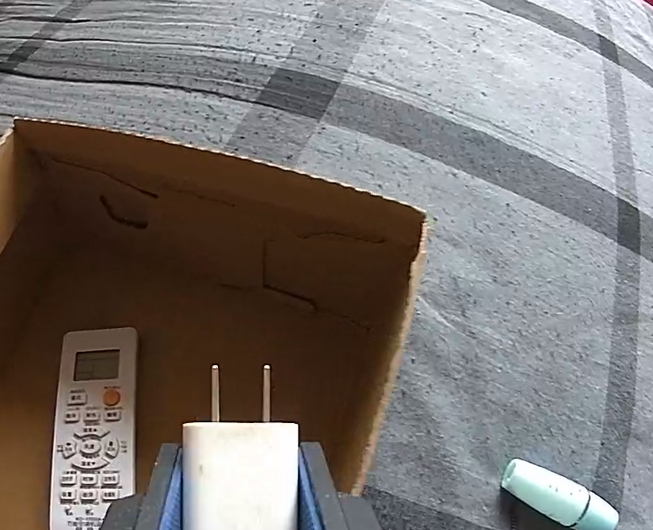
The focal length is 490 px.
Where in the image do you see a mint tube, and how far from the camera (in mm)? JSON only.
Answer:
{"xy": [559, 497], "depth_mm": 239}

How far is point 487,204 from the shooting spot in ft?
1.171

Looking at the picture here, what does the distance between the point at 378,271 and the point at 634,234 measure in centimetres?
28.1

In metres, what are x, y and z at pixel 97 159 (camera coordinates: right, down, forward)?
(-0.114, -0.057, 0.227)

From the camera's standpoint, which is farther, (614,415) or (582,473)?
(614,415)

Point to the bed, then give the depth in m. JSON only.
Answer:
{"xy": [567, 116], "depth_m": 0.429}

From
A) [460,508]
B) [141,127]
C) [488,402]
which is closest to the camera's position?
[460,508]

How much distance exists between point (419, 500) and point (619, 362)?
0.606 ft

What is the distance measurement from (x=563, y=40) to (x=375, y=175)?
36.1 centimetres

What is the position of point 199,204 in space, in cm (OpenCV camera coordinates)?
(-6.3, -3.1, 23.7)

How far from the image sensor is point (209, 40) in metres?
0.421

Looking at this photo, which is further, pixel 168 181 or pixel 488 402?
pixel 488 402

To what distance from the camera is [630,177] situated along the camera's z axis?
0.403 m

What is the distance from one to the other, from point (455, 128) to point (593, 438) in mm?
260

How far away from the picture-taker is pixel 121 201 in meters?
0.255

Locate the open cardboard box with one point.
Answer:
(397, 337)

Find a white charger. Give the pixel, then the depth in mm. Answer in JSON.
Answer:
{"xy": [240, 484], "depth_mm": 97}

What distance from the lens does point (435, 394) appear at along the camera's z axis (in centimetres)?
27.8

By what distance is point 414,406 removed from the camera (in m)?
0.272

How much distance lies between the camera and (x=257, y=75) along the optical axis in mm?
397

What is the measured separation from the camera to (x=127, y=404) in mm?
237
